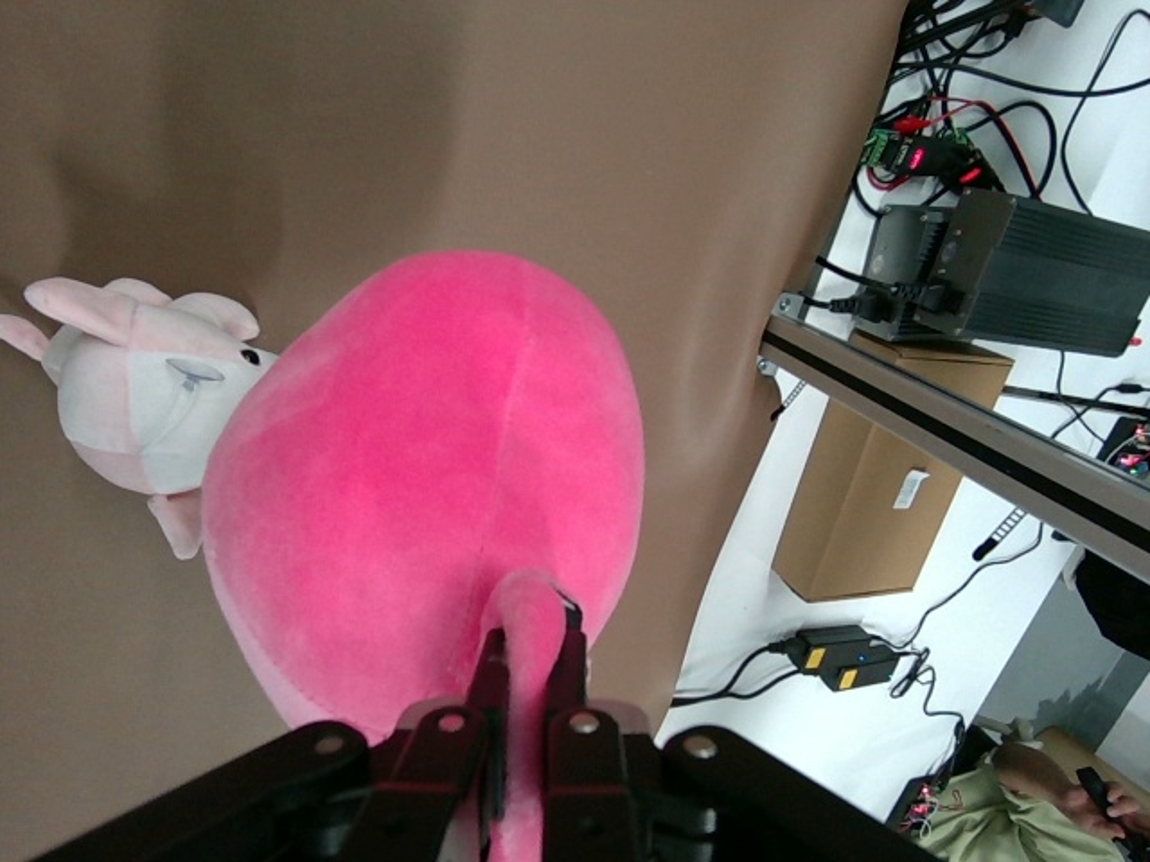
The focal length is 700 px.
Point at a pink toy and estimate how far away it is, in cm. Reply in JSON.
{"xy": [428, 467], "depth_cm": 18.3}
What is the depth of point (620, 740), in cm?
11.4
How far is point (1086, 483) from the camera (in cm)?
38.9
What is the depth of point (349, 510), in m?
0.177
